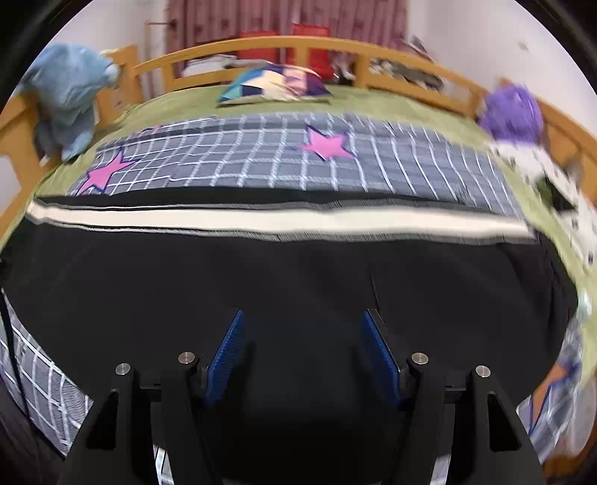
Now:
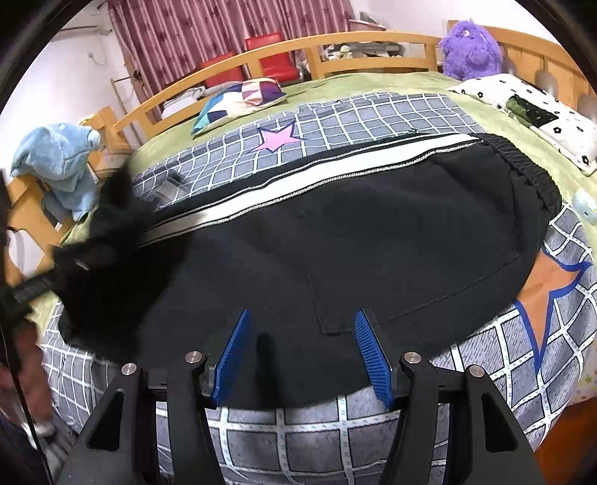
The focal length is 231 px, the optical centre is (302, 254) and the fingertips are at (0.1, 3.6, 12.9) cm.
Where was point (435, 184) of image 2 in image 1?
[499, 272]
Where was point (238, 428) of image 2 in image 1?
out of view
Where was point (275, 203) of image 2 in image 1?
[343, 241]
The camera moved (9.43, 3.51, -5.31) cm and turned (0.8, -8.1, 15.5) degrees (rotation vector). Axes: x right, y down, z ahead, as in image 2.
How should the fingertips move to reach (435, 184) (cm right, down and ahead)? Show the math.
Match in image 1: (499, 272)
Lens distortion: too large to triangulate
Estimated depth ~ 19.7 cm
Right of the camera ~ 13.4 cm
Down from the camera ~ -7.0 cm
Offset = (right, down, depth) - fingertips = (13.4, -7.0, 19.7) - (0.1, 3.6, 12.9) = (13.3, -10.6, 6.8) cm
If I closed now, would that point be between the fingertips? no
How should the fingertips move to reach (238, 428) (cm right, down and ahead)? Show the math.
Match in image 1: out of view, so can't triangulate
Estimated depth ~ 12.5 cm
Right of the camera ~ -4.6 cm
Down from the camera ~ 12.4 cm
Offset = (right, down, depth) - fingertips = (-4.6, 12.4, 12.5) - (0.1, 3.6, 12.9) = (-4.7, 8.8, -0.4) cm
If I closed now, would that point be between the fingertips? no
